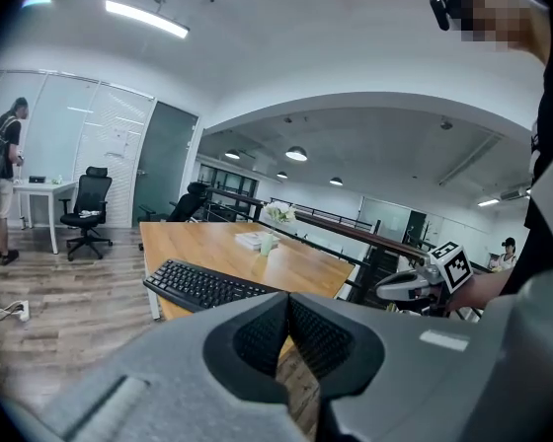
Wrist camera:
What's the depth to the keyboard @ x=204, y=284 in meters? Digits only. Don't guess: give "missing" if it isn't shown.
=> 0.40
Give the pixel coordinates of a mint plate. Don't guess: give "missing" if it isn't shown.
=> missing
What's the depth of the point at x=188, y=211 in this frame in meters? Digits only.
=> 1.69
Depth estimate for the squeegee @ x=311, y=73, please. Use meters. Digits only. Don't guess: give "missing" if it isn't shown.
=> missing
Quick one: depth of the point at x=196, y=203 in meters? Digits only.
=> 1.69
